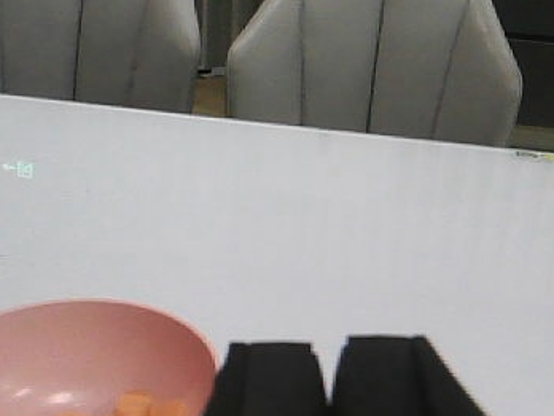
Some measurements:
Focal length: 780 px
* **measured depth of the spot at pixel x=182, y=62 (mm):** 1272
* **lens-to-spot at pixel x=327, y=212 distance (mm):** 689
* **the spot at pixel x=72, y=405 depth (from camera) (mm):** 408
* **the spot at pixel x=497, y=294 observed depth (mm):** 571
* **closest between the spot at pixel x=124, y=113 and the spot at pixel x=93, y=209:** spot at pixel x=93, y=209
